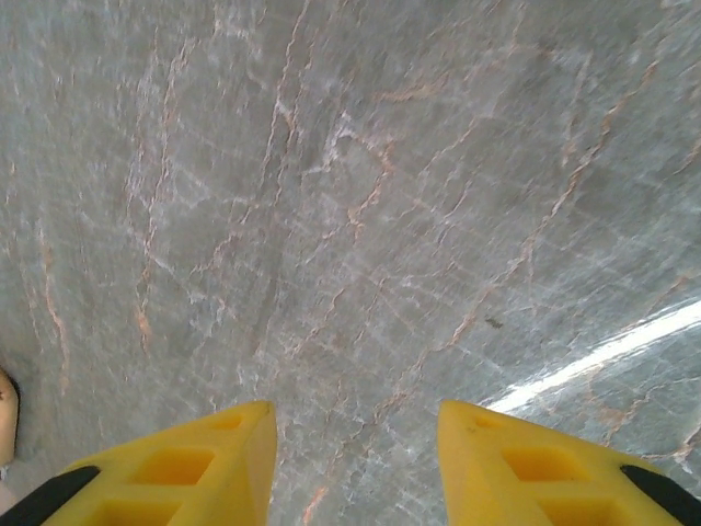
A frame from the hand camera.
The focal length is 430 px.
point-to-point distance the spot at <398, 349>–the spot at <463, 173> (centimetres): 9.2
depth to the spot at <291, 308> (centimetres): 23.1
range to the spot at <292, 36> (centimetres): 17.4
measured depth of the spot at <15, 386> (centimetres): 44.6
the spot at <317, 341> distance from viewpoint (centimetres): 23.2
